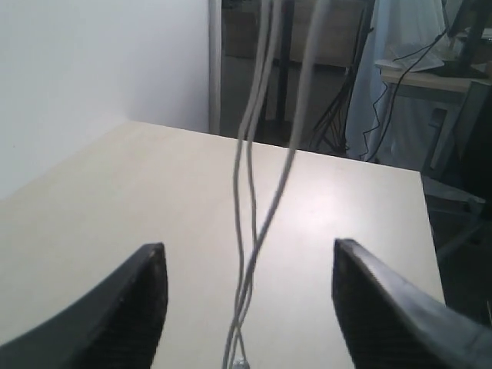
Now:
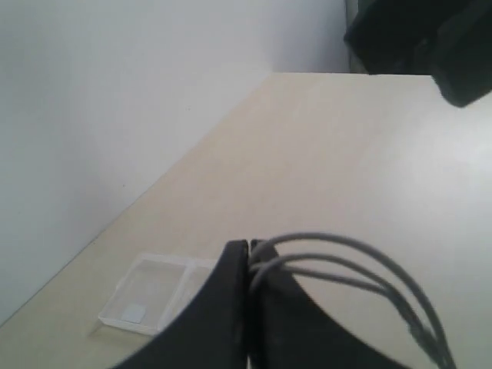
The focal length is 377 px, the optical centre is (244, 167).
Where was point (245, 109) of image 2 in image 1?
[89, 155]
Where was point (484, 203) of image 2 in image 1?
[322, 273]
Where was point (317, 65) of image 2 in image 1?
[177, 121]
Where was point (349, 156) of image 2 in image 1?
[199, 217]
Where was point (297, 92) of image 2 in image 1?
[152, 144]
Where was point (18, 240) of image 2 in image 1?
out of view
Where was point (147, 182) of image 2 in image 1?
out of view
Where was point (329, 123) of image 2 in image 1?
[182, 180]
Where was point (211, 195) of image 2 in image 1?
[24, 258]
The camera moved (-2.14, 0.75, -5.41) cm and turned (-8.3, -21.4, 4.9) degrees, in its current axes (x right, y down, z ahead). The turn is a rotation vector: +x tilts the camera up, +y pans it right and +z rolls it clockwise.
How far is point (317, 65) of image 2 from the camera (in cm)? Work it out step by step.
Same point in image 1: (177, 121)
Lens distortion: small
Corrected for the turn = (177, 121) rotated by (8.3, 21.4, -4.9) degrees = (313, 63)
Disparity in x = 313 − 317 = -4 px, too small to triangulate
Depth by eye ≈ 122.5 cm
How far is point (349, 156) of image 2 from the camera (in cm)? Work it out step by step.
Same point in image 1: (199, 217)
Lens distortion: small
Corrected for the turn = (199, 217) rotated by (8.3, 21.4, -4.9) degrees = (344, 160)
Disparity in x = 344 − 349 = -5 px, too small to triangulate
Depth by eye ≈ 66.0 cm
